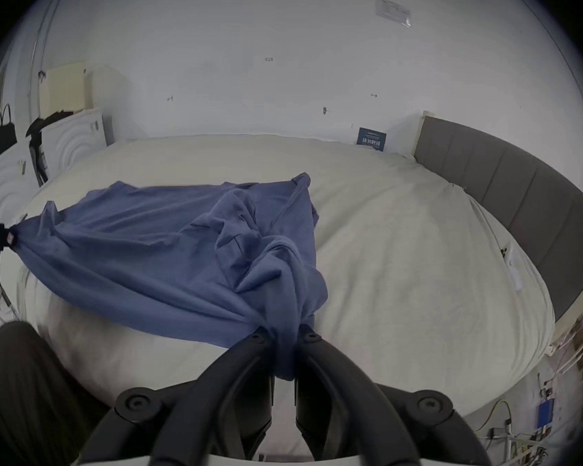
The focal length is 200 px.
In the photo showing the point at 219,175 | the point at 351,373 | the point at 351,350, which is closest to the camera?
the point at 351,373

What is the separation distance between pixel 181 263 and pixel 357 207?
332 mm

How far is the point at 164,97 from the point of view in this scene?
918mm

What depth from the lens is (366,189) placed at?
46.0cm

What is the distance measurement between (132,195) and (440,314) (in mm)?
621

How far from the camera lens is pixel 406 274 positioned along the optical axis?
0.259 meters

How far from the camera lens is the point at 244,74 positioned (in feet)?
2.860

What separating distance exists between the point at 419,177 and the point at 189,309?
80.8cm

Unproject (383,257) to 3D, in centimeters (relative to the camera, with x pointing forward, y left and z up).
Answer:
(28.2, -14.2, -3.6)

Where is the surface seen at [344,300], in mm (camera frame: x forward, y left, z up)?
(221, -63, -80)

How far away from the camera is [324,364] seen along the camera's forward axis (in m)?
0.068

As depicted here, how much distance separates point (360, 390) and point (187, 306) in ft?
0.581

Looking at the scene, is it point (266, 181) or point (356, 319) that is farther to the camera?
point (266, 181)

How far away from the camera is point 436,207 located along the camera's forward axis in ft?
1.454

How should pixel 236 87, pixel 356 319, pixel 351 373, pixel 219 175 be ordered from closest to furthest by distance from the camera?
pixel 351 373, pixel 356 319, pixel 219 175, pixel 236 87

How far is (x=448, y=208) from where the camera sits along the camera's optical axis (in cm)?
44.7

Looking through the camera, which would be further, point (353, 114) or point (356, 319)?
point (353, 114)

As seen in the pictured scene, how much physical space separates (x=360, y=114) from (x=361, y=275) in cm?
110.4

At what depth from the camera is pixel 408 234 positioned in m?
0.335

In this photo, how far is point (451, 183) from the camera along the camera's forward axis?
636mm

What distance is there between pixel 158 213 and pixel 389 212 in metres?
0.447

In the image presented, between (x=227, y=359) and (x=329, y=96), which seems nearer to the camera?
(x=227, y=359)

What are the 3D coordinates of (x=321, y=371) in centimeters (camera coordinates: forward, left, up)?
(6.4, -1.2, -5.4)
